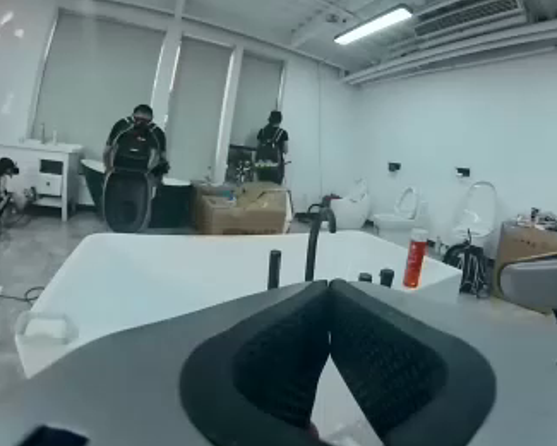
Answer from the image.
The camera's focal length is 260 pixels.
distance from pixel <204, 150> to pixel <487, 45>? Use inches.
209 inches
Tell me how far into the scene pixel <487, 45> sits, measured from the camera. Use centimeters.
249 centimeters
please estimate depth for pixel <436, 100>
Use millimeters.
3855 millimeters
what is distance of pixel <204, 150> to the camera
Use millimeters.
4886 millimeters
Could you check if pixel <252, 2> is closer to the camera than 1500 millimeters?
no
